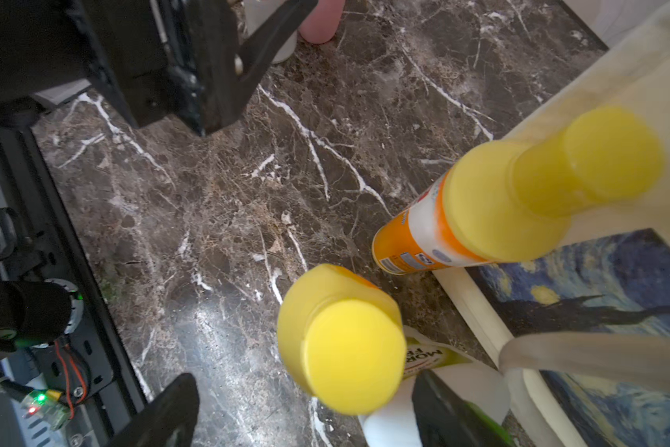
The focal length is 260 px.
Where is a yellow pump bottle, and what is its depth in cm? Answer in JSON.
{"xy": [493, 212], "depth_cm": 11.1}
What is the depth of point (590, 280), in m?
0.145
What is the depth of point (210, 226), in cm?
32.6
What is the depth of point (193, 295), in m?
0.312
